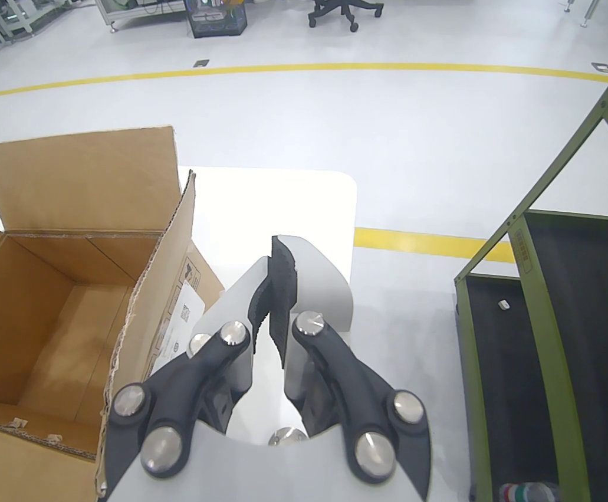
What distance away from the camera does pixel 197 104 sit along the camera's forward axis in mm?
1871

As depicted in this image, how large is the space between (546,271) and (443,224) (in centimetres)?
65.1

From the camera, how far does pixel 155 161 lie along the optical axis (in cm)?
30.0

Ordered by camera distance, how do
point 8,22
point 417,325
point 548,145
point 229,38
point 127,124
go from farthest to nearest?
point 8,22
point 229,38
point 127,124
point 548,145
point 417,325

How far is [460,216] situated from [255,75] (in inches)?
66.80

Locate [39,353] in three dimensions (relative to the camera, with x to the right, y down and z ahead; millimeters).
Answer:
(-437, 169, 405)

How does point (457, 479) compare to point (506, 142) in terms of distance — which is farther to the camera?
point (506, 142)

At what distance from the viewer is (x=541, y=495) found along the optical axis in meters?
0.57

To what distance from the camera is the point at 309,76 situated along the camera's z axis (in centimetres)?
197.6

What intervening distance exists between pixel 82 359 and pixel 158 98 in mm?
2128

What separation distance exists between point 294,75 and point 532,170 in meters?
1.56

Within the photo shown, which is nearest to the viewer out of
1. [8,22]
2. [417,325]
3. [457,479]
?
[457,479]

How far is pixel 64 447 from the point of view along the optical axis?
212 mm

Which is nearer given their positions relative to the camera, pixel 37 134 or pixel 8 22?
pixel 37 134

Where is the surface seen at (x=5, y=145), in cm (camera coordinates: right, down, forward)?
(-39.8, -14.2, 32.2)

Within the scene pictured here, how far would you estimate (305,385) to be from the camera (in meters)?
0.09

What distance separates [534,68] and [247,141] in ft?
6.53

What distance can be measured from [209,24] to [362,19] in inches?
52.81

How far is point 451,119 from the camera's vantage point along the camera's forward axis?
1656 mm

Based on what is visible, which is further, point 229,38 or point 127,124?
point 229,38

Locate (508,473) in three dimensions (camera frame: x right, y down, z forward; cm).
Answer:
(51.9, 56.0, 69.5)

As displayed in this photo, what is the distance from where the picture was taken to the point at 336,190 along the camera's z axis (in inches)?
22.30

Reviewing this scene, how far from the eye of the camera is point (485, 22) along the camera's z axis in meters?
2.32
